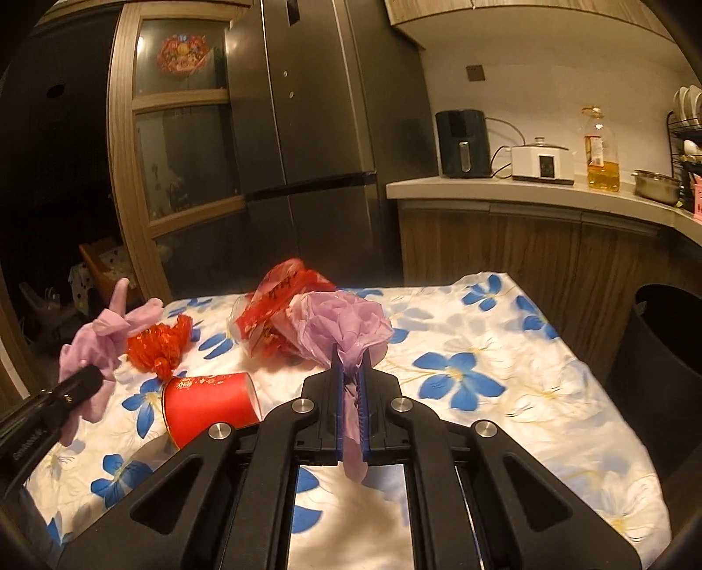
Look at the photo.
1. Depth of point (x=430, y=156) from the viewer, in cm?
115.3 centimetres
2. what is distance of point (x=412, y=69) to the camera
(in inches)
37.2 inches
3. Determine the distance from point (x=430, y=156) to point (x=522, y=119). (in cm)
51.9 centimetres
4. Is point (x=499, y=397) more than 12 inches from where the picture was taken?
No
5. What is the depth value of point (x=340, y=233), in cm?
93.6 centimetres
